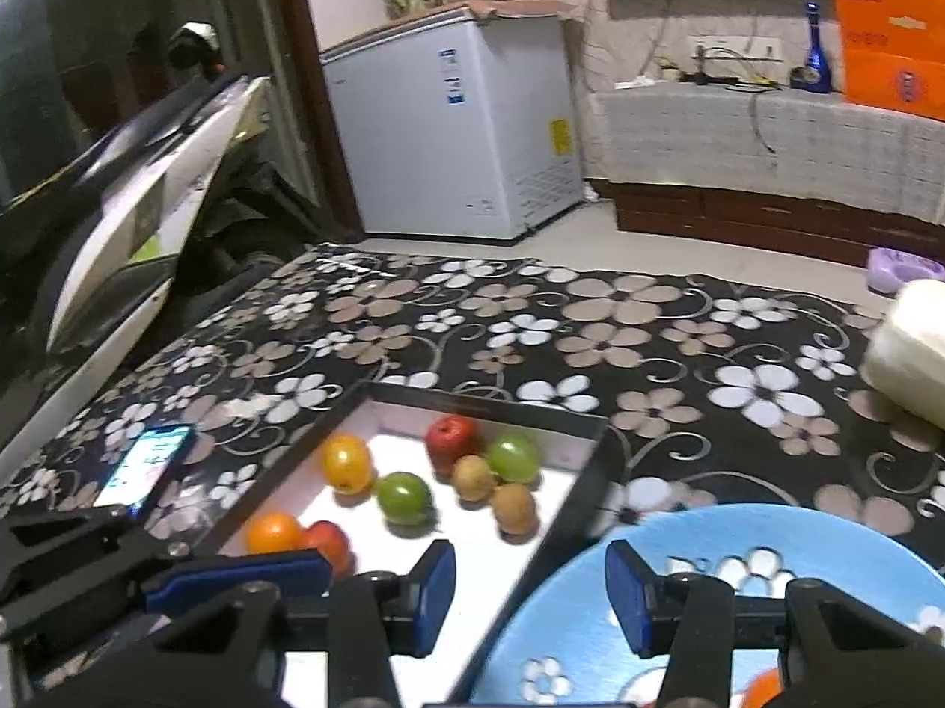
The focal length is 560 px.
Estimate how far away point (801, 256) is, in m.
1.56
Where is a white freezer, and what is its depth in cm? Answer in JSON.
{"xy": [452, 107], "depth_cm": 167.5}
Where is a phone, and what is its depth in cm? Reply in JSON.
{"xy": [161, 448], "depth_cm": 40.1}
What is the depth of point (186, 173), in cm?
95.3
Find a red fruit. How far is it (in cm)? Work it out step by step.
Pixel: (452, 438)
Opposite edges: (429, 457), (474, 423)
Apparent size = √((474 − 429)² + (457 − 423)²) = 56 px
Actual size ≈ 3.3 cm
Depth = focal length × actual size / apparent size = 560 × 3.3 / 56 = 33.0 cm
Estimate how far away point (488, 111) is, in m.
1.63
